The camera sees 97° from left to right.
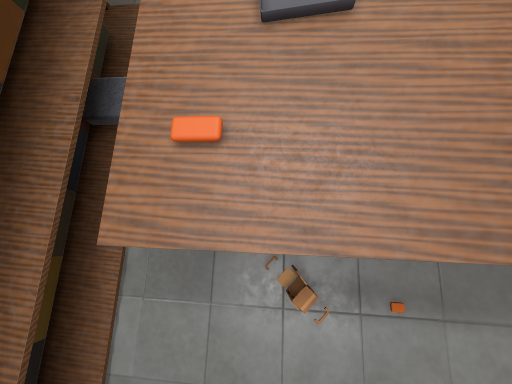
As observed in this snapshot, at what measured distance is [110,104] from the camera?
5.812ft

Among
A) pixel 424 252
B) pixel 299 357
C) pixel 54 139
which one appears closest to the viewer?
pixel 424 252

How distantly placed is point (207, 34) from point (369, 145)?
2.702 feet

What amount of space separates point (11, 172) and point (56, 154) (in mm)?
267

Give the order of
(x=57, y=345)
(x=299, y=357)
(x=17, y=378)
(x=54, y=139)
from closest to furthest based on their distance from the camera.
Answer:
(x=17, y=378) < (x=54, y=139) < (x=299, y=357) < (x=57, y=345)

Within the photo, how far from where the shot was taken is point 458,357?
136.4 centimetres

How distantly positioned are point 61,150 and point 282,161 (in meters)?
1.214

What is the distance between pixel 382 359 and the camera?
1403 mm

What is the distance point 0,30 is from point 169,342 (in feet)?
6.979

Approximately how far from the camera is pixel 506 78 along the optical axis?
804mm

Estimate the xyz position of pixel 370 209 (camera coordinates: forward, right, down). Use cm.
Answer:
(76.1, 38.4, 5.9)

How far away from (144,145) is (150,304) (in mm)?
1261

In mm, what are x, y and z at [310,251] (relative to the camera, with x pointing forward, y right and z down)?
(754, 181, 198)

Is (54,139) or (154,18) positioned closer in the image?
(154,18)

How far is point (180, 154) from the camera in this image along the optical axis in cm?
88.0

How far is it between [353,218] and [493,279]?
142.2cm

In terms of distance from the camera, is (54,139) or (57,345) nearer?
(54,139)

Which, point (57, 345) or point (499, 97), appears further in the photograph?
point (57, 345)

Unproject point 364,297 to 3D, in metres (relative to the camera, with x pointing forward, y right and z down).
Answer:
(1.485, 0.710, 0.690)

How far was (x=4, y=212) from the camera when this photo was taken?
1.180m

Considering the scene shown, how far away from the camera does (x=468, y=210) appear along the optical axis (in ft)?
2.389

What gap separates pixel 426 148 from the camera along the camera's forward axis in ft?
2.569

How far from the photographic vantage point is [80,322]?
5.135ft
